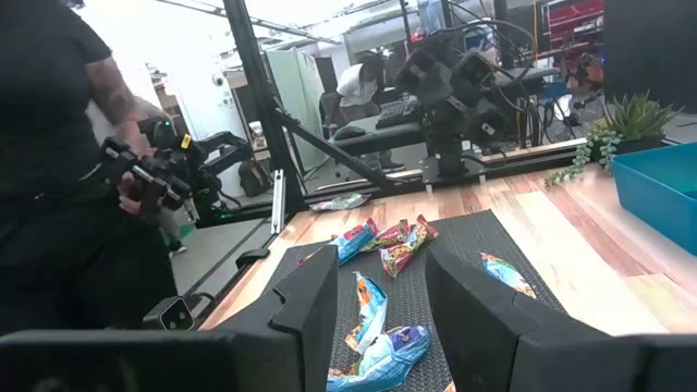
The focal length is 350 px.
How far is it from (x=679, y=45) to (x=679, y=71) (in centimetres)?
19.3

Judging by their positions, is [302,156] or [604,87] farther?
[604,87]

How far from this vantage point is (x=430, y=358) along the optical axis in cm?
32.1

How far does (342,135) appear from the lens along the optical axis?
1.273 meters

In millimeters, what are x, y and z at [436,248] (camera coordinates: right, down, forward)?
(123, 72, 510)

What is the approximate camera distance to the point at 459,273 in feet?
0.279

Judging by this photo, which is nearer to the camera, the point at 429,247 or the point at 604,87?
the point at 429,247

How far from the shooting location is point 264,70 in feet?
2.433

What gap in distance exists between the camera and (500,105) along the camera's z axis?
572 millimetres

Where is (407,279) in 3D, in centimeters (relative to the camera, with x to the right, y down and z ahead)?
(7.3, 10.3, 45.2)

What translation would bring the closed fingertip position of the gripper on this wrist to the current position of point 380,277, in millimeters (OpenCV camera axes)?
(29, 86, 364)

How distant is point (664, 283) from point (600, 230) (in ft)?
0.397

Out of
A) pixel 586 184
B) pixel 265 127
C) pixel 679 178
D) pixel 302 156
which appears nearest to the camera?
pixel 679 178

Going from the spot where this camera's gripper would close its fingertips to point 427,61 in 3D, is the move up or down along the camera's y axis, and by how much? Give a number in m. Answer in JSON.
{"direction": "up", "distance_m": 0.232}

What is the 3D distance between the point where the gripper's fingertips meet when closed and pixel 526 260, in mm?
382

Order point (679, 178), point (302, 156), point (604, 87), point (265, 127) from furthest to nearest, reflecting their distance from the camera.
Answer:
point (604, 87), point (302, 156), point (265, 127), point (679, 178)

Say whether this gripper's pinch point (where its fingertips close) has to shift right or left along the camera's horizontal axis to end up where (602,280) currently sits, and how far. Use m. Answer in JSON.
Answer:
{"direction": "right", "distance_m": 0.250}

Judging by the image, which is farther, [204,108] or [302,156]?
[204,108]

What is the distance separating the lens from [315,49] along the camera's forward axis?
13.717ft

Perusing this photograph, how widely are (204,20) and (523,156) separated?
413.5 centimetres

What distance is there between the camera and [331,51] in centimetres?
418.4

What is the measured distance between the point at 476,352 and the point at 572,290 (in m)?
0.355

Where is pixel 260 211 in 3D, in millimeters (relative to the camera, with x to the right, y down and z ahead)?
(-216, 32, 855)

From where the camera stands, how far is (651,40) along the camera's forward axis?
2906 millimetres

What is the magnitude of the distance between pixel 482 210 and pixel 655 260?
0.246 metres

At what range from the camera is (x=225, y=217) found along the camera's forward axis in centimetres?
88.0

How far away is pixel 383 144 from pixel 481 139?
0.667 m
